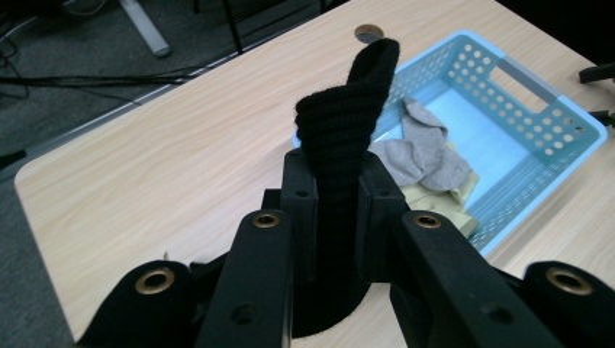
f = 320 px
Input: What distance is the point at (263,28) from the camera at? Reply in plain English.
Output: The camera sees the point at (263,28) at a depth of 1.444 meters.
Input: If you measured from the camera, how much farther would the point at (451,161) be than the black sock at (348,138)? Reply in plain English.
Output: The camera's distance to the point at (451,161) is greater than its distance to the black sock at (348,138) by 0.300 meters.
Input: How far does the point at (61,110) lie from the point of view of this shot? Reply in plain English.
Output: The range from the camera to the point at (61,110) is 1.248 meters.
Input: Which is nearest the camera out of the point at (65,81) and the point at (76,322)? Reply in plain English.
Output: Between the point at (65,81) and the point at (76,322), the one that comes first in depth is the point at (76,322).
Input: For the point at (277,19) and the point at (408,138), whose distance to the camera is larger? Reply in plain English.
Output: When the point at (277,19) and the point at (408,138) are compared by camera distance, the farther is the point at (277,19).
